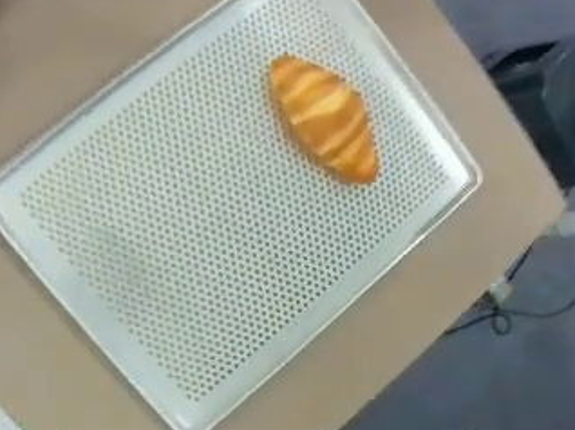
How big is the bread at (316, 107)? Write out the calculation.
Physical size ≈ 13.8 cm
Opposite edges: (272, 63), (377, 168)
Size in pixels = √((377 - 272)² + (168 - 63)²) = 148 px
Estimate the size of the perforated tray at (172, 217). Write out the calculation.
Physical size ≈ 40.8 cm
Opposite edges: (77, 323), (395, 55)
Size in pixels = √((395 - 77)² + (323 - 55)²) = 416 px
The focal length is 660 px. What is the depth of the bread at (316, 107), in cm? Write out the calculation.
Depth = focal length · physical size / size in pixels = 660 · 13.8 / 148 = 61.5 cm
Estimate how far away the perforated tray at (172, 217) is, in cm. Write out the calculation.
Depth = focal length · physical size / size in pixels = 660 · 40.8 / 416 = 64.7 cm
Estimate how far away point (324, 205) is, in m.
0.631
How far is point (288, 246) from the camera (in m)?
0.625
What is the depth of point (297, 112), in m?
0.585
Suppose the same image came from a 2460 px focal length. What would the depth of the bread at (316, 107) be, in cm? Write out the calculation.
Depth = focal length · physical size / size in pixels = 2460 · 13.8 / 148 = 229.4 cm
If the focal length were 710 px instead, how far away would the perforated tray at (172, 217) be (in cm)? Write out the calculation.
Depth = focal length · physical size / size in pixels = 710 · 40.8 / 416 = 69.6 cm
